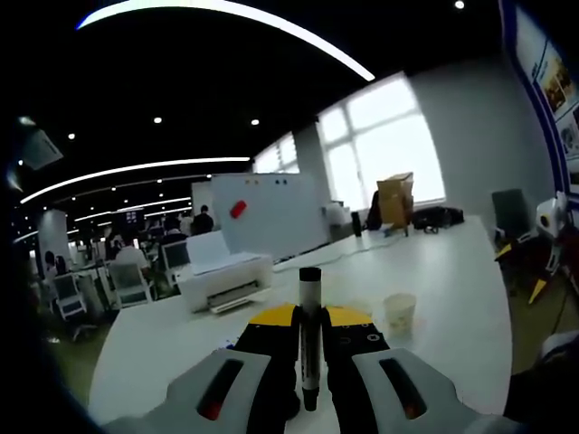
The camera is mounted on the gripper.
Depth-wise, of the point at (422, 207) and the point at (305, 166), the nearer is the point at (422, 207).
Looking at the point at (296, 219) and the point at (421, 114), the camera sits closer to the point at (296, 219).
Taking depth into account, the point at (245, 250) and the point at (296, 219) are 0.47 m apart.
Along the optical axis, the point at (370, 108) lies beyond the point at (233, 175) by 1.17 m.
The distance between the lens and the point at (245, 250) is 1.12 m.
